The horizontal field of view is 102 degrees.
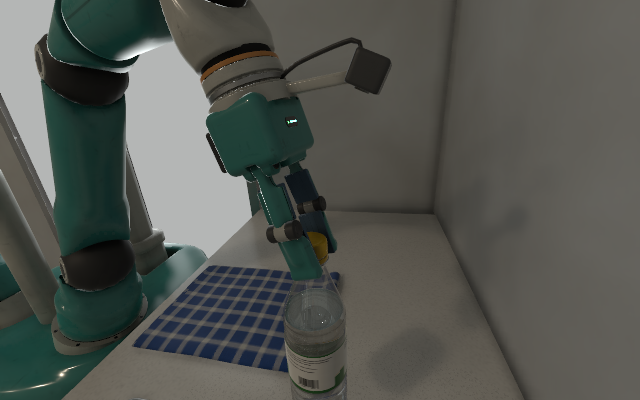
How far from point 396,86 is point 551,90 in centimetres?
53.0

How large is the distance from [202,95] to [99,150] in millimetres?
616

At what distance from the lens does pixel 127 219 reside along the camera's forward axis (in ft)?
1.555

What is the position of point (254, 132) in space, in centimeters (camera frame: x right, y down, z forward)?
(-4.4, -4.5, 17.5)

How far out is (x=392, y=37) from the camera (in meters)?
0.741

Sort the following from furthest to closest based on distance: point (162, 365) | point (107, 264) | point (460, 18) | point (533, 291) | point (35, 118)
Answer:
point (35, 118)
point (460, 18)
point (107, 264)
point (162, 365)
point (533, 291)

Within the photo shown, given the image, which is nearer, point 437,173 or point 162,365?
point 162,365

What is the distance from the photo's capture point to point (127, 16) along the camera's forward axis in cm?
21.0

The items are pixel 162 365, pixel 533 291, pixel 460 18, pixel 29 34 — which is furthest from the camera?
pixel 29 34

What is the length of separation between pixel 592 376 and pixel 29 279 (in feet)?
2.917

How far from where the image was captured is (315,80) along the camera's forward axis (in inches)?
7.12

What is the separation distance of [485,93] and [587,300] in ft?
1.263

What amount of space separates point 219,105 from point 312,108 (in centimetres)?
71.9

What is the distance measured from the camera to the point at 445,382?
361 mm

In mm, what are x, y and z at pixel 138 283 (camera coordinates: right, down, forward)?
(-381, 175, 548)

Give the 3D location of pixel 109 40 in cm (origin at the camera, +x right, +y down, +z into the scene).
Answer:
(-20.4, -15.4, 25.3)

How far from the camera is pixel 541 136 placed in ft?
1.042

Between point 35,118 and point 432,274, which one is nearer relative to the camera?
point 432,274

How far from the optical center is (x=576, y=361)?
255 millimetres

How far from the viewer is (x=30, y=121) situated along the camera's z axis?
1.106 metres

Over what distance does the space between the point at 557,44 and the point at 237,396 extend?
588mm

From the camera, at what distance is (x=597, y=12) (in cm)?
24.0

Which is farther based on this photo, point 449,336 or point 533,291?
point 449,336
